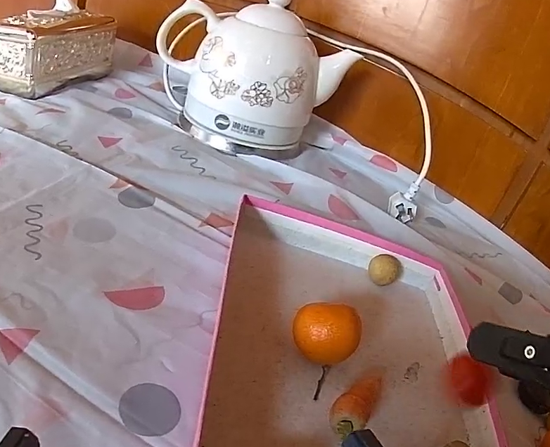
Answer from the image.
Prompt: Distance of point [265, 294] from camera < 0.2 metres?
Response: Nope.

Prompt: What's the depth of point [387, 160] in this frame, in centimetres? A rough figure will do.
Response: Roughly 56 centimetres from the viewpoint.

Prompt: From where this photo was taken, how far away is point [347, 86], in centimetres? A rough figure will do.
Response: Depth: 58 centimetres.

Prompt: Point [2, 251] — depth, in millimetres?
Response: It's 243 millimetres away.

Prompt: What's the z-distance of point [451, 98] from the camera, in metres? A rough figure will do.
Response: That's 0.53 metres.

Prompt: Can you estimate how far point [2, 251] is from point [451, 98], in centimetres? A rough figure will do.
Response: 54 centimetres or so.

